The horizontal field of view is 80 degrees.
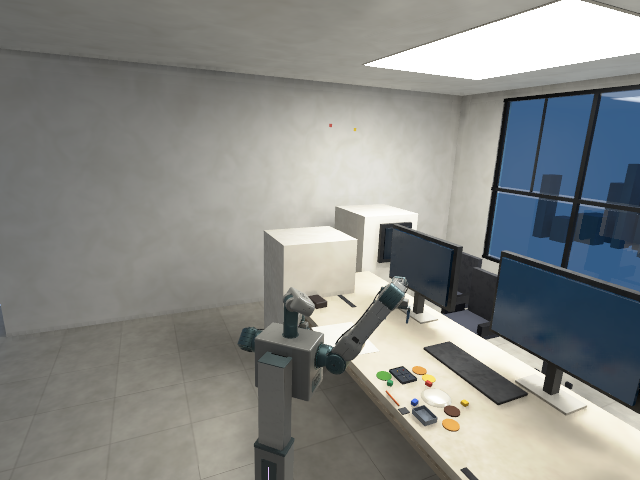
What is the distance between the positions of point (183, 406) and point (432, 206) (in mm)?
4928

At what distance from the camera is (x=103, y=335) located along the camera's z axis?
4568 mm

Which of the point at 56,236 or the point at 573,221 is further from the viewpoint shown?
the point at 573,221

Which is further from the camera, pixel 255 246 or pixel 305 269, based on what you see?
pixel 255 246

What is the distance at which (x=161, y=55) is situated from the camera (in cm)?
393.8

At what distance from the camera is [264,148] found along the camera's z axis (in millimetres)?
5171

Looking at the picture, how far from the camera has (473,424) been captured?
7.245 feet

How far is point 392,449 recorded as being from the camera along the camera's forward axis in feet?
9.831

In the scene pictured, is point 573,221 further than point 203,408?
Yes

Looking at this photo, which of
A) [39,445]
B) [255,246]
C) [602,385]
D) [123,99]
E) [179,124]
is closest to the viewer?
[602,385]

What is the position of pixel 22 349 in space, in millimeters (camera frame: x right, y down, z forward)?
(-3271, 1204, 4219)

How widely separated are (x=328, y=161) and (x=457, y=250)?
3000mm

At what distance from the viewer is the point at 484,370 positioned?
106.61 inches

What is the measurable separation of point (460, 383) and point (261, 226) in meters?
3.533

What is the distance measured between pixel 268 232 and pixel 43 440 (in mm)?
2556

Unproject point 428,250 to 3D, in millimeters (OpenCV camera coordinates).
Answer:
(938, 91, 3318)

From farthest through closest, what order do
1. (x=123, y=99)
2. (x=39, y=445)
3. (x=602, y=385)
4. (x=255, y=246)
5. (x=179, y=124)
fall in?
(x=255, y=246) > (x=179, y=124) > (x=123, y=99) > (x=39, y=445) > (x=602, y=385)

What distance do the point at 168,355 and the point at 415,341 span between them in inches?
106.00

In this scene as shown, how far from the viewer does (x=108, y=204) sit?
14.983ft

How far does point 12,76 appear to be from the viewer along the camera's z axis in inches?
154.89

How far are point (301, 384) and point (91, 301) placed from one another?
4033 mm

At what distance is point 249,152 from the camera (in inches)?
200.87

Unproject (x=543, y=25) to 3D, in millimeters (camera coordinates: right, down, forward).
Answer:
(1487, -1428, 2554)
